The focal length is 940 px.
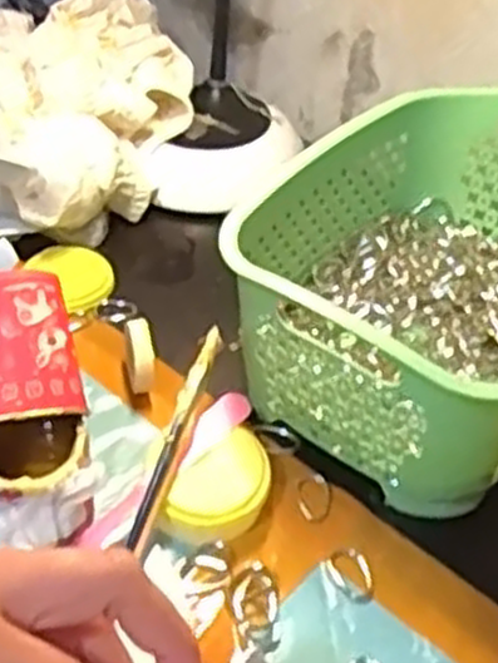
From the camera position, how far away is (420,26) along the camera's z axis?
27.93 inches

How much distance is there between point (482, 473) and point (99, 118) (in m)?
0.372

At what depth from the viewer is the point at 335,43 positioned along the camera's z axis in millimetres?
766

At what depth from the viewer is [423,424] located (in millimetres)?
504

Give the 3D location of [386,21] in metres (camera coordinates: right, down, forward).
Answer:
(0.107, -0.240, 0.728)

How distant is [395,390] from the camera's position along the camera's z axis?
49.4 centimetres

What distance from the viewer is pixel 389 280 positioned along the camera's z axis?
659 mm

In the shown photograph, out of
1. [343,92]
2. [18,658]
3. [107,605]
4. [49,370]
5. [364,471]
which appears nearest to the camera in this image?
[18,658]

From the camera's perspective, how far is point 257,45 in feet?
2.680

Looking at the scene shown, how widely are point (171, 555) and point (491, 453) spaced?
0.568 feet

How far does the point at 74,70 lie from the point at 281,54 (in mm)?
198

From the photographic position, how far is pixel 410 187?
0.697 meters

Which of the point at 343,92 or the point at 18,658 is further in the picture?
the point at 343,92

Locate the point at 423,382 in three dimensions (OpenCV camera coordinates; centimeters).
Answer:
(8.2, 2.3, 48.0)

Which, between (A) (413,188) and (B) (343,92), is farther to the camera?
(B) (343,92)

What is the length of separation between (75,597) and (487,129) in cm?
49.8

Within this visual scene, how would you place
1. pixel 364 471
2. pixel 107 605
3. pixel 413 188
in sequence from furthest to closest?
pixel 413 188 → pixel 364 471 → pixel 107 605

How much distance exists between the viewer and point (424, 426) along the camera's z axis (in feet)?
1.656

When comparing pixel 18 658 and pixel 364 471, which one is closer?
pixel 18 658

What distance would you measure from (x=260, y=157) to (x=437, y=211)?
0.146m

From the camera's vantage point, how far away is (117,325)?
653 millimetres

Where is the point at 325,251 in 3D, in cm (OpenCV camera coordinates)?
(5.1, -5.6, 65.5)

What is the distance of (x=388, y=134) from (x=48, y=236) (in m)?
0.256
